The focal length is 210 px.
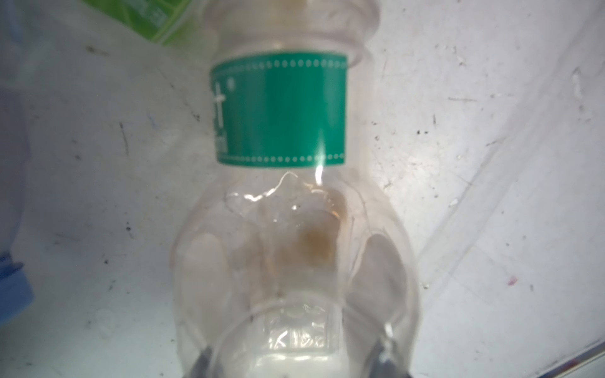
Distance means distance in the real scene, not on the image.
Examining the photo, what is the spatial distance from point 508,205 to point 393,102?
0.239 feet

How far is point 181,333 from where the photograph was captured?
0.369 feet

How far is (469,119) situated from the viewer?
0.299ft

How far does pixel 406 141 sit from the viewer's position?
3.65 inches

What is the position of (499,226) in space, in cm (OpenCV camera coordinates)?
(9.8, 1.8, 10.2)

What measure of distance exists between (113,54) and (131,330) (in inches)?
4.95

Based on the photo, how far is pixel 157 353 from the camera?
11.7 centimetres

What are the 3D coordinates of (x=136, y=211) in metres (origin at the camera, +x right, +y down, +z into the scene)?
(-0.074, 0.011, 0.099)

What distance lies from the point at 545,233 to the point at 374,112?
103 mm

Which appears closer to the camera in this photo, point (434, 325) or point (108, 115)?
point (108, 115)

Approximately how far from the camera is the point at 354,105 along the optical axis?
3.51 inches

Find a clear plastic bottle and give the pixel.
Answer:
[281,107]

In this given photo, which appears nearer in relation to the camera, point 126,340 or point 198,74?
point 198,74

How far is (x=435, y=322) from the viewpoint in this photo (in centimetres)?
11.5

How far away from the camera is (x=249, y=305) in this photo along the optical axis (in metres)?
0.100

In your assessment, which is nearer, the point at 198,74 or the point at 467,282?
the point at 198,74

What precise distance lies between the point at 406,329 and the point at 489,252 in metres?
0.055

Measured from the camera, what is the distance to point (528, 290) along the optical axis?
0.364ft
